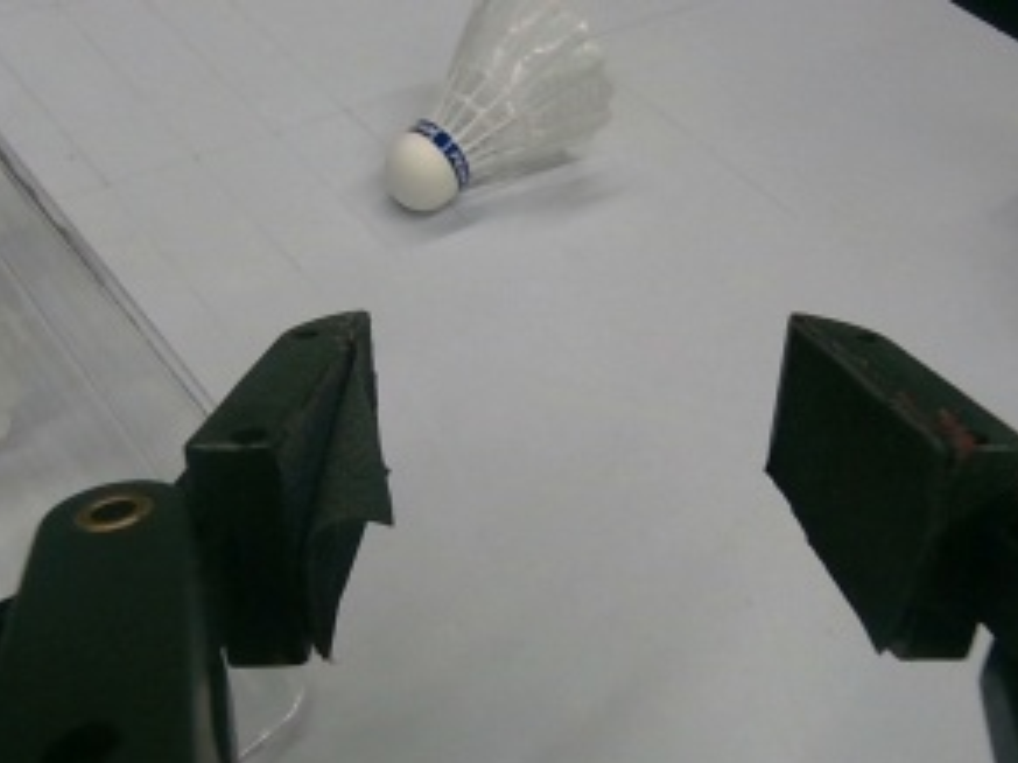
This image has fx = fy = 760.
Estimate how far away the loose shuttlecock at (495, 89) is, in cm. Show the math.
Real size ≈ 6.6 cm
Edge pixels: (415, 122), (601, 48)
Apparent size = sqrt((601 - 415)^2 + (122 - 48)^2) = 200 px
Depth = focal length * real size / apparent size = 760 * 6.6 / 200 = 25.1 cm
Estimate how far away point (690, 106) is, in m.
0.338
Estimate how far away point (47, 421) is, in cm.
18.8
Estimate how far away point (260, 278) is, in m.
0.229
